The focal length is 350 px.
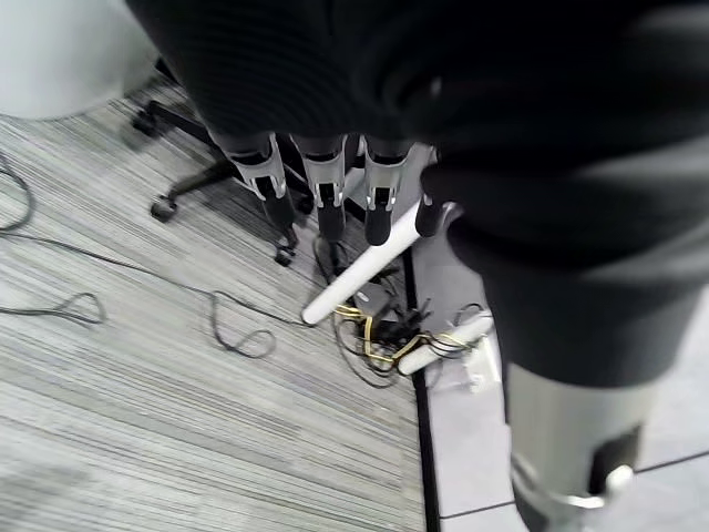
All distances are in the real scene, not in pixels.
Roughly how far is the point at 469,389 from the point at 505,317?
0.915m

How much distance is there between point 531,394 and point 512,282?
0.038 metres

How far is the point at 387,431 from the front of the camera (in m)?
0.906

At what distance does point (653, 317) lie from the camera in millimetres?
61

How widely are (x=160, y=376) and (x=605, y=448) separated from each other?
0.683m

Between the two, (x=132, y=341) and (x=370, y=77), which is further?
(x=132, y=341)

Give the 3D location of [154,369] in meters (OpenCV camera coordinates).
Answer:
(-0.366, 0.150, 0.612)

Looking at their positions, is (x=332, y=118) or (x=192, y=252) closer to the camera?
(x=332, y=118)

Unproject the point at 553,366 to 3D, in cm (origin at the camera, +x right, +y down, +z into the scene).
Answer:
(4.3, 1.8, 7.6)

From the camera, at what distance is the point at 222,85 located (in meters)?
0.063

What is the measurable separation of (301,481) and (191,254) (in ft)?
1.812

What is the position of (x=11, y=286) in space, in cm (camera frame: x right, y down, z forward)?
(-55.4, 0.2, 54.1)

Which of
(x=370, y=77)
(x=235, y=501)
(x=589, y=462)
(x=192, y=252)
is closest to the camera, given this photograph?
(x=370, y=77)

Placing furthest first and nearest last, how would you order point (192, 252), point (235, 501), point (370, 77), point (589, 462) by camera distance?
point (192, 252), point (235, 501), point (589, 462), point (370, 77)

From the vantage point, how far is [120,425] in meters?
0.535

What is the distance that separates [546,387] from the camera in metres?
0.082

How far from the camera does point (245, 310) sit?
813 mm

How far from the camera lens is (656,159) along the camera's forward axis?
46 millimetres

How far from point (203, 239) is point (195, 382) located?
36.6 cm

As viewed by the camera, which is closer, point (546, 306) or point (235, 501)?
point (546, 306)

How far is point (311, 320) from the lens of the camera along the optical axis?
0.909 metres

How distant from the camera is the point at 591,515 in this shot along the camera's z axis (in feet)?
0.314

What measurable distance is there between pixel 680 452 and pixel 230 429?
2.487ft
